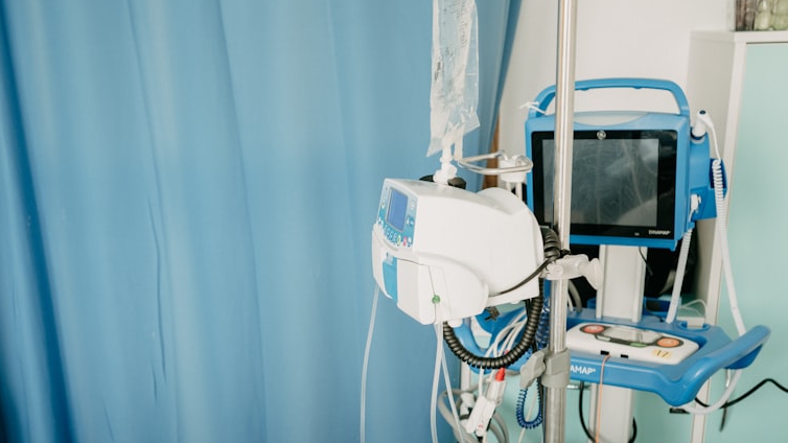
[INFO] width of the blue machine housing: 30 centimeters
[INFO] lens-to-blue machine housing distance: 207 centimeters
